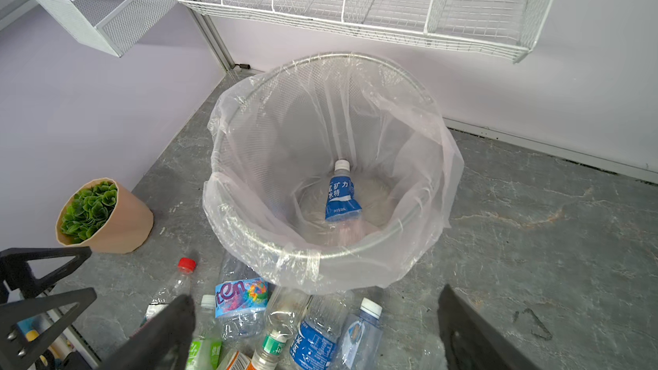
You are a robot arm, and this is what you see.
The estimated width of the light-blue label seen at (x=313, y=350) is 60 mm.
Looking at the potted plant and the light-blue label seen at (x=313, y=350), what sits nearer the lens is the light-blue label.
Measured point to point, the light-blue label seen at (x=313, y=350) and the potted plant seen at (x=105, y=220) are 465 mm apart.
